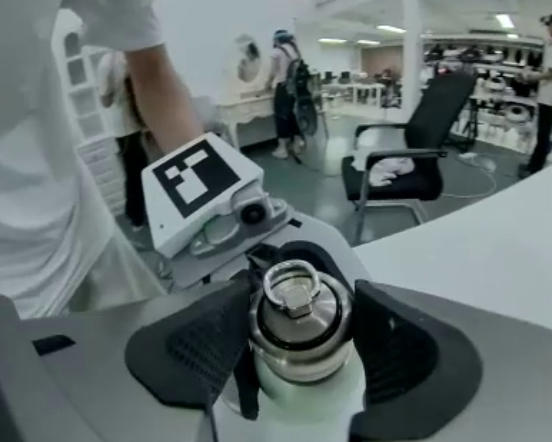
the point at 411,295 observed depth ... 3 inches
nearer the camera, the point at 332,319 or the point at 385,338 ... the point at 385,338
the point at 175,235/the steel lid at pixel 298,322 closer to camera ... the steel lid at pixel 298,322
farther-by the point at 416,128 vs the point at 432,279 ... 29 inches
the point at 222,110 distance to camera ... 95 inches
